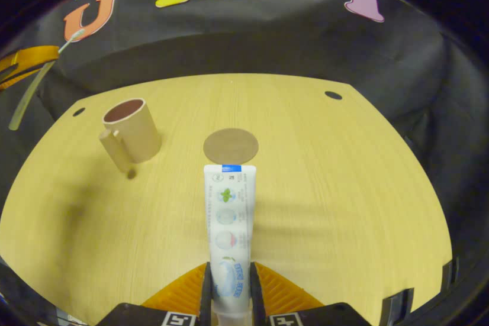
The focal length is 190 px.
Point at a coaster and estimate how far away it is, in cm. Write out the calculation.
Position in the image: (231, 145)
Opposite edges: (203, 146), (259, 146)
Apparent span = 259 − 203 = 56 px
Real span ≈ 9.5 cm
Depth = focal length × real span ÷ apparent span = 190 × 9.5 ÷ 56 = 32.2 cm
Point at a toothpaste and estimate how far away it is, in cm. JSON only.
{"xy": [229, 225], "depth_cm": 11.6}
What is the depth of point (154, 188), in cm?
26.4
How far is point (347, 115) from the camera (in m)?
0.383
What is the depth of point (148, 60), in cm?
46.0
